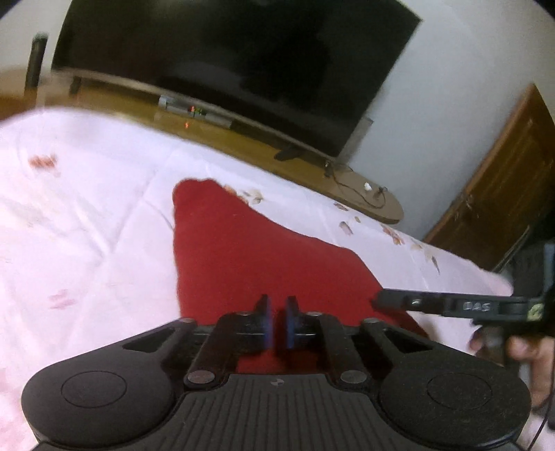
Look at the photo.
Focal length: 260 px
What's the depth to point x=73, y=266?
0.14 meters
please estimate depth for point x=157, y=340
0.08 meters
When you look at this picture and think about how far things are from the camera, which would you say is nearer, point x=464, y=228 or point x=310, y=233?
point x=310, y=233
Guess how far point x=435, y=236 is from the lens.
1.42 meters
